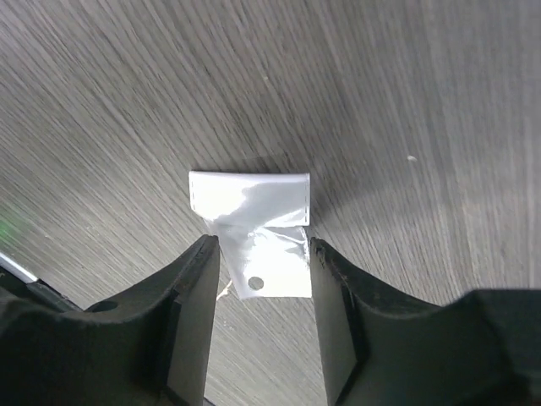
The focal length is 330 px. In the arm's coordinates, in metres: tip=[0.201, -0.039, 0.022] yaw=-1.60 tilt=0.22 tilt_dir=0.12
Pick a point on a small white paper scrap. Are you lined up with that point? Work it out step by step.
Small white paper scrap: pixel (249, 199)
Where the gripper would land: (264, 229)
Error right in the image ≈ -0.007 m
Error up in the image ≈ 0.018 m
Image right, in the arm's axes = (cos(yaw), sin(yaw)) = (cos(-1.60), sin(-1.60)) = (-0.029, -1.000)
Image up, in the arm's axes = (-sin(yaw), cos(yaw)) = (1.000, -0.029)
Move = error right × image right + error up × image up = -0.007 × (-0.029, -1.000) + 0.018 × (1.000, -0.029) = (0.018, 0.006) m
Target = tip + move = (0.201, -0.039) + (0.018, 0.006) = (0.219, -0.033) m
Distance to move = √(0.018² + 0.006²) = 0.019 m
Lined up (within 0.02 m)? 0.019 < 0.02, so yes
